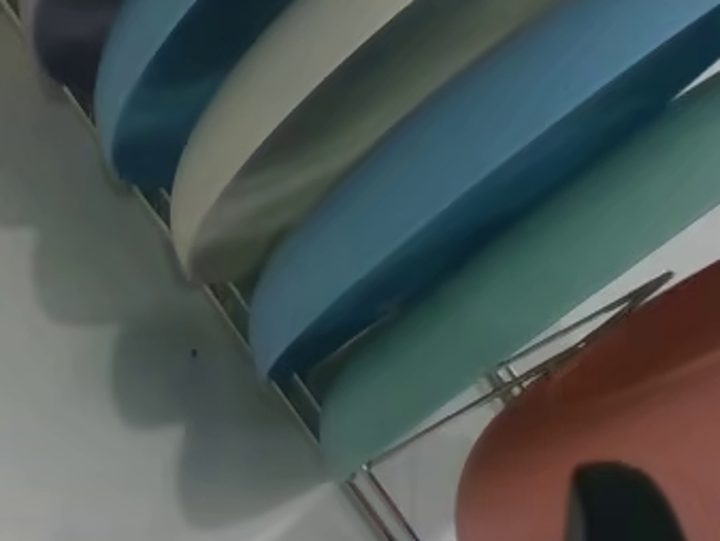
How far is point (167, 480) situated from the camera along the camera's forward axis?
428 mm

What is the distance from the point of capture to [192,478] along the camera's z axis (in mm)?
433

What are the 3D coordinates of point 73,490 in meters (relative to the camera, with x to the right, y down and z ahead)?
(-0.090, 0.069, 0.410)

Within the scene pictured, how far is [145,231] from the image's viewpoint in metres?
0.462

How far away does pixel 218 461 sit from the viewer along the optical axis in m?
0.440

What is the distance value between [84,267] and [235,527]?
0.334 feet

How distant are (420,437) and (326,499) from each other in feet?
0.160

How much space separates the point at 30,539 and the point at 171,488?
5.0 centimetres

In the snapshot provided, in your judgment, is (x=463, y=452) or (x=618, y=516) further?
(x=463, y=452)

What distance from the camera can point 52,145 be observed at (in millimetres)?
456

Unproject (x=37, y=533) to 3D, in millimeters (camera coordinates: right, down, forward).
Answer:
(-98, 80, 398)

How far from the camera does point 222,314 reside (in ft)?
1.501

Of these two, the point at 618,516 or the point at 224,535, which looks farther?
the point at 224,535

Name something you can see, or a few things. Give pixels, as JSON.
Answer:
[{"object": "teal plate", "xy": [599, 222]}]

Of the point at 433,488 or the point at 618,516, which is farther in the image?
the point at 433,488

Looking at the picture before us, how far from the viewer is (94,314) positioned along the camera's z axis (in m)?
0.438

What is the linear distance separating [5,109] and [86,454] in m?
0.125

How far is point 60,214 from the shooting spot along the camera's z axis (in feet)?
1.465
